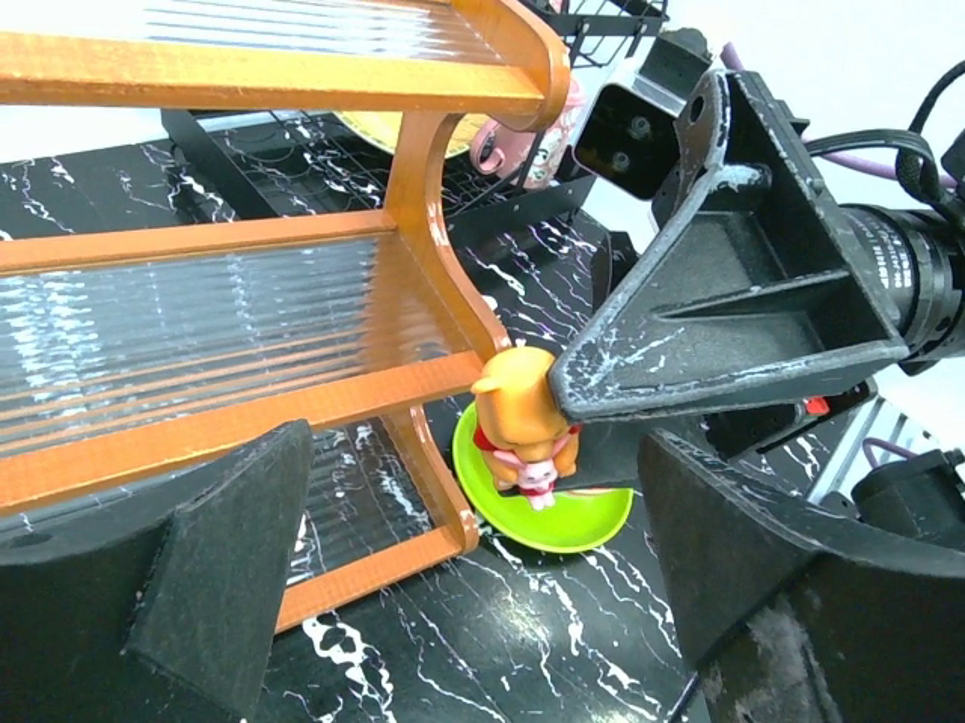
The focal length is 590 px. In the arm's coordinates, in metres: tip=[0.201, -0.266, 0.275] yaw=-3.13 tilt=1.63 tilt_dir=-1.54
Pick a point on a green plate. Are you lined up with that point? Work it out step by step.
Green plate: at (584, 520)
Spot straight below the gripper: (476, 443)
Error right in the image ≈ 0.158 m
Error up in the image ≈ 0.139 m (measured in the arm's xy plane; from this camera angle, the point appears below the landing spot)
Image right, in the arm's axes = (cos(yaw), sin(yaw)) = (cos(-3.13), sin(-3.13)) = (-1.000, -0.012)
Image up, in the arm's axes = (-sin(yaw), cos(yaw)) = (0.012, -1.000)
Move = error right × image right + error up × image up = 0.158 × (-1.000, -0.012) + 0.139 × (0.012, -1.000) = (-0.156, -0.141) m
Target = tip + move = (0.201, -0.266) + (-0.156, -0.141) = (0.045, -0.407) m
Length of the move = √((-0.156)² + (-0.141)²) = 0.210 m
Lined up (within 0.02 m)? 0.210 ≥ 0.02, so no
